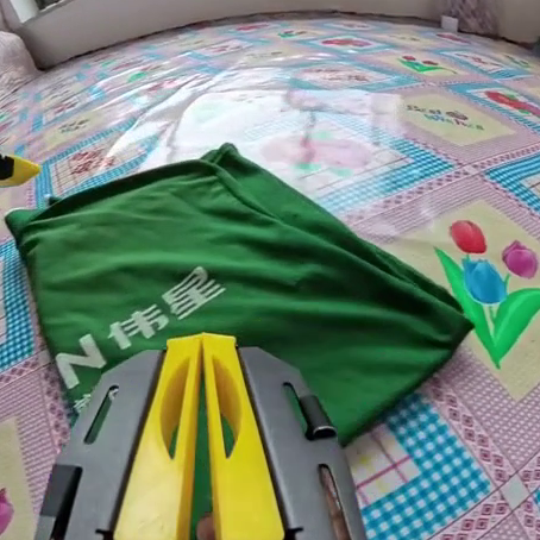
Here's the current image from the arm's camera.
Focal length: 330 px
Which of these two is further from the camera: the point at x=230, y=321, the point at x=255, y=74? Answer in a sentence. Answer: The point at x=255, y=74 is farther.
Need the closer of the point at x=231, y=86 and the point at x=384, y=355 to the camera. Answer in a sentence. Answer: That's the point at x=384, y=355.
depth of the point at x=145, y=343
(Unit: m) A rough figure will do. Answer in a sentence. Answer: I'd say 0.25 m.
What's the depth of the point at x=481, y=456 in this frame? (Unit: m) A rough figure will do. Tell me briefly. Answer: Approximately 0.19 m.
How far does the camera sit from the point at x=301, y=99? (Unit: m) A rough figure will do. Answer in a sentence. Answer: Its depth is about 0.61 m.
What's the distance between the point at x=481, y=456 and the point at x=255, y=74? (Unit: m) A rough figure will do. Tell me briefly. Answer: About 0.83 m apart.
Please give distance of the point at x=145, y=343 from the point at x=384, y=355. (Unit: m) A rough figure will do. Tell me briefly. Answer: About 0.19 m apart.
